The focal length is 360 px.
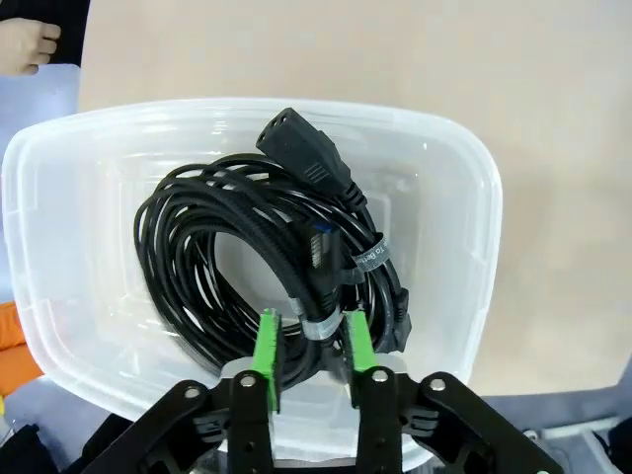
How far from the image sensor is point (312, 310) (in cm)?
17.2

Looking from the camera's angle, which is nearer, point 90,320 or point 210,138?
point 210,138

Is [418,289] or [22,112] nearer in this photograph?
[418,289]

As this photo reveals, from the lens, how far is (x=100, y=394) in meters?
0.230

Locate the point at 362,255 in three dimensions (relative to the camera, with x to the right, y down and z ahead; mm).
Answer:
(23, 6, 177)

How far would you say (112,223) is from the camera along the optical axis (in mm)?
309

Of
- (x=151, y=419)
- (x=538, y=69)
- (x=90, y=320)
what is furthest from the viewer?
(x=90, y=320)

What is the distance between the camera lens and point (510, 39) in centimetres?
22.3

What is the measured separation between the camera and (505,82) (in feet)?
0.766

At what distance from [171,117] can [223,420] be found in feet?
0.502

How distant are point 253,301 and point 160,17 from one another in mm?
276

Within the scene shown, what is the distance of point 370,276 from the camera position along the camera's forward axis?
0.187 metres

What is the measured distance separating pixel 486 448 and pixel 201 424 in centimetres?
8.0

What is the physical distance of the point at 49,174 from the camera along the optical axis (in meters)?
0.233

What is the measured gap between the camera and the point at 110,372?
0.839 ft

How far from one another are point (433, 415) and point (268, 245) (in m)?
0.107

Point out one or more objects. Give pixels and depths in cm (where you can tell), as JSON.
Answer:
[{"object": "cables", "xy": [258, 257]}, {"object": "chunky plug", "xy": [307, 159], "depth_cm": 15.3}, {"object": "clear bin", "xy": [464, 197]}]

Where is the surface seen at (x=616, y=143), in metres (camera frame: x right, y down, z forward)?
(0.263, -0.087, 0.224)
